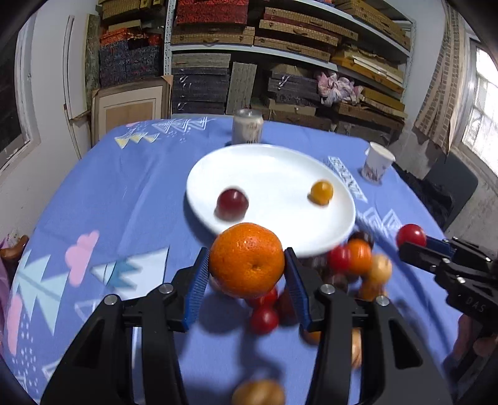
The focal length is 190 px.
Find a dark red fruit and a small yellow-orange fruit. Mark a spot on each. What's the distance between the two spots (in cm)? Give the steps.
Dark red fruit: at (232, 202), depth ≈ 23.1 cm
Small yellow-orange fruit: at (322, 192), depth ≈ 28.0 cm
Offset in the image plane ≈ 13.5 cm
Depth offset = 28.0 - 23.1 = 4.9 cm
Total distance = √(offset in the image plane² + depth offset²) = √(13.5² + 4.9²) = 14.4 cm
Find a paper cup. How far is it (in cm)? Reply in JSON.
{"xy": [377, 164], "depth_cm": 35.8}
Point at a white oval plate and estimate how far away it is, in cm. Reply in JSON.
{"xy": [274, 164], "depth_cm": 36.4}
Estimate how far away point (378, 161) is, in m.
0.350
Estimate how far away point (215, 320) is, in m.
0.162
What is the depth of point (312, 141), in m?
0.506
